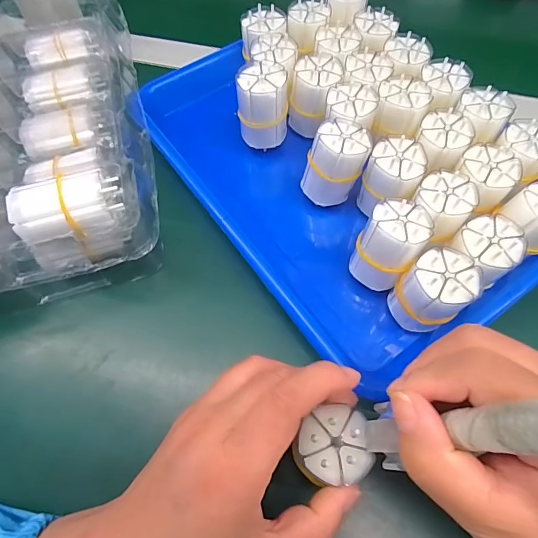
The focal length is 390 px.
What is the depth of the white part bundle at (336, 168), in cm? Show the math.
Endpoints: (352, 121), (316, 205)
Physical span ≈ 7.0 cm
Apparent span = sqrt((352 - 316)^2 + (205 - 121)^2) = 91 px
Distance = focal length * physical span / apparent span = 390 * 7.0 / 91 = 30.0 cm
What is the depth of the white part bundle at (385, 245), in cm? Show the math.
Endpoints: (415, 202), (367, 287)
Physical span ≈ 6.7 cm
Apparent span = sqrt((415 - 367)^2 + (287 - 202)^2) = 98 px
Distance = focal length * physical span / apparent span = 390 * 6.7 / 98 = 26.7 cm
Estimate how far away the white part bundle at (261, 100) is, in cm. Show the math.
Endpoints: (260, 61), (263, 150)
Physical span ≈ 7.3 cm
Apparent span = sqrt((263 - 260)^2 + (150 - 61)^2) = 89 px
Distance = focal length * physical span / apparent span = 390 * 7.3 / 89 = 32.0 cm
